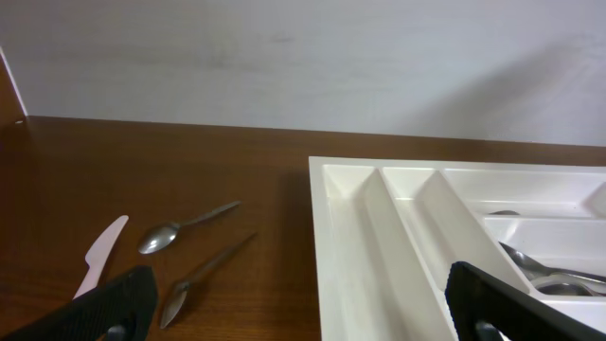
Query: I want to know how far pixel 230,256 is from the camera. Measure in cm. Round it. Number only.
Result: 33
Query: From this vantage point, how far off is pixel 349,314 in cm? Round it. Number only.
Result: 28
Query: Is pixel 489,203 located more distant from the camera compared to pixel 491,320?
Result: yes
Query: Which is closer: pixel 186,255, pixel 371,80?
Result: pixel 186,255
